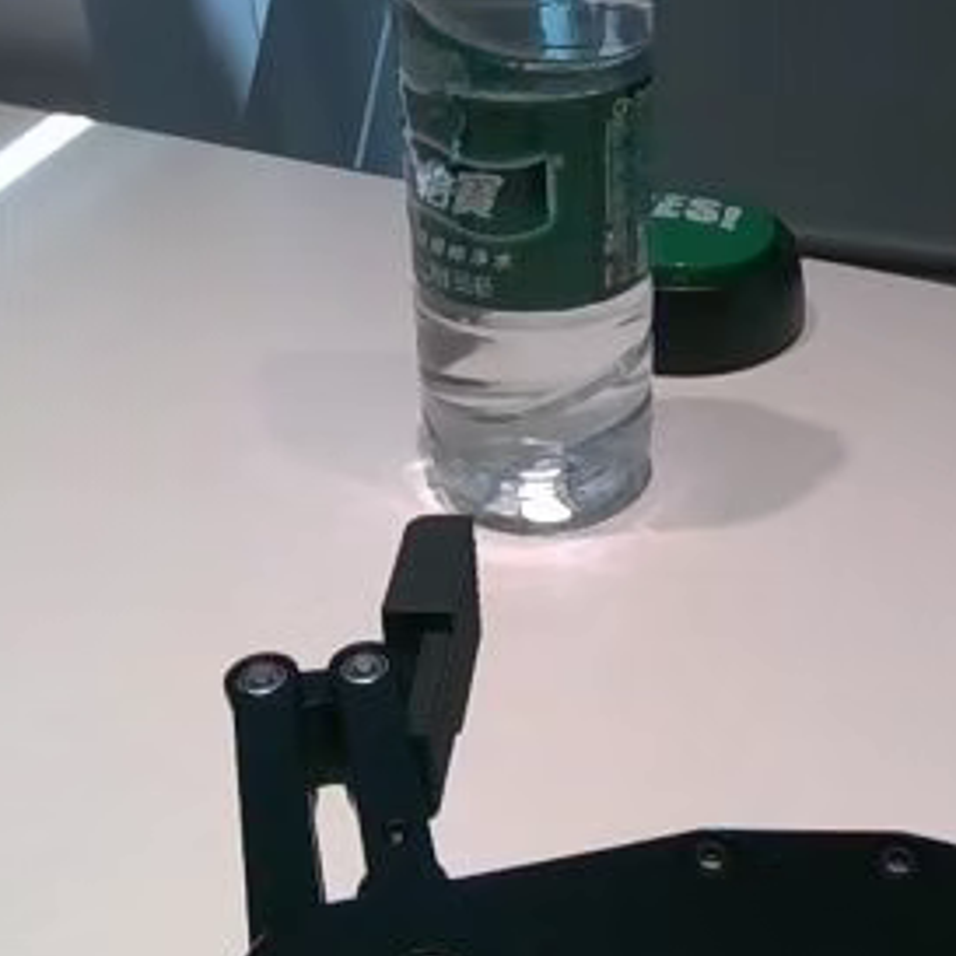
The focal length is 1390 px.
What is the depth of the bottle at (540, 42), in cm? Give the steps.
Actual size ≈ 5.5 cm
Edge pixels: (402, 49), (650, 38)
Size in pixels = sqrt((650 - 402)^2 + (49 - 38)^2) = 248 px
Distance = focal length * actual size / size in pixels = 1390 * 5.5 / 248 = 30.8 cm
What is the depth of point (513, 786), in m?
0.290
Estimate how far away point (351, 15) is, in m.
0.973
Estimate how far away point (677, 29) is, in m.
1.024
